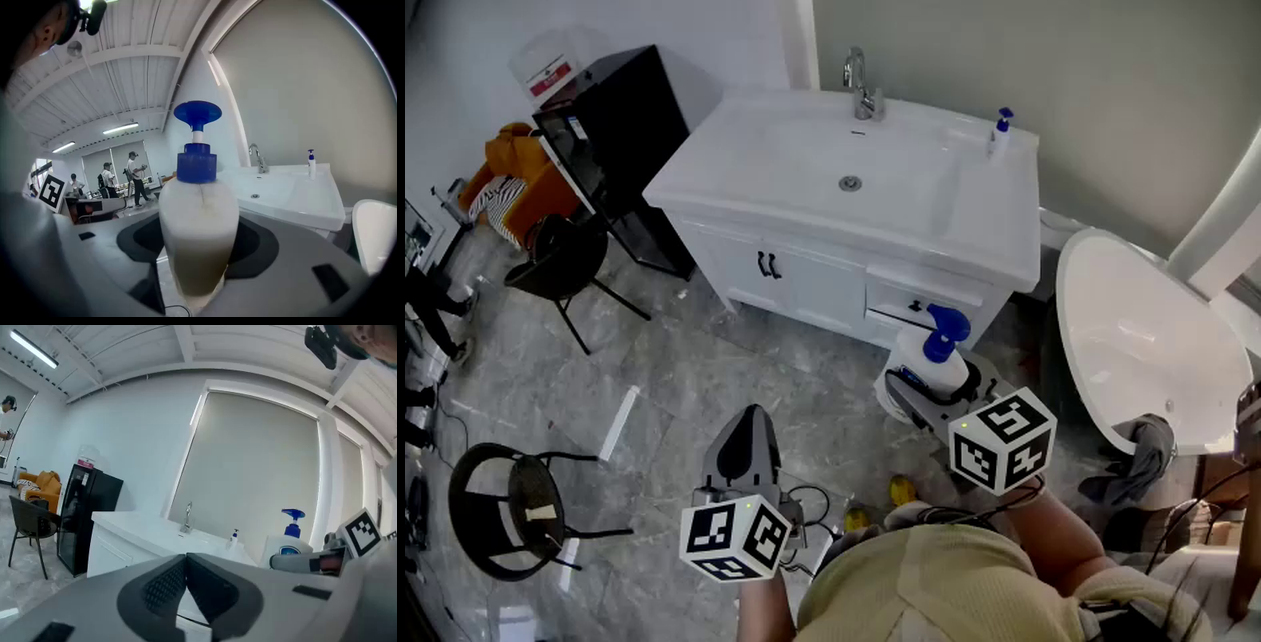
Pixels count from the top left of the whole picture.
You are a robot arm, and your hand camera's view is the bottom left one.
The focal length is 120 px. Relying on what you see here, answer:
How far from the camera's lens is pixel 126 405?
1.444m

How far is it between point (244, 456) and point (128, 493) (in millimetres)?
1287

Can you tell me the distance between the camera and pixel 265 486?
1.173 m

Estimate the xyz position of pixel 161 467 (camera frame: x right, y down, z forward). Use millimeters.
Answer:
(-357, -155, 1129)

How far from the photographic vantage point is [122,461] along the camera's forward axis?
47.55 inches

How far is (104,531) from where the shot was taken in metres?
0.548

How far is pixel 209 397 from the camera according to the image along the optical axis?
4.907 ft

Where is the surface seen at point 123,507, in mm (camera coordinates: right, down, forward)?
(-764, 243, 1079)

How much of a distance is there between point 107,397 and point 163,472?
81.60 inches

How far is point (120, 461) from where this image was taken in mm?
1211

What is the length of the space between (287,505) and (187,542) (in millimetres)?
1085

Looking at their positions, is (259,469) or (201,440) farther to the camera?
(201,440)

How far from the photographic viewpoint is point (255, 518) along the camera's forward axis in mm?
1111

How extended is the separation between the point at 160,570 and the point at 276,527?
1348mm

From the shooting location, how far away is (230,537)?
1089 mm

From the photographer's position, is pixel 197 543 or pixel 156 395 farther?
pixel 156 395

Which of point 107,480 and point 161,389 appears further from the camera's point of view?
point 161,389

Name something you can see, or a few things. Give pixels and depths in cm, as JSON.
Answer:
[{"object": "bottle", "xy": [291, 540], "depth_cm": 17.0}]
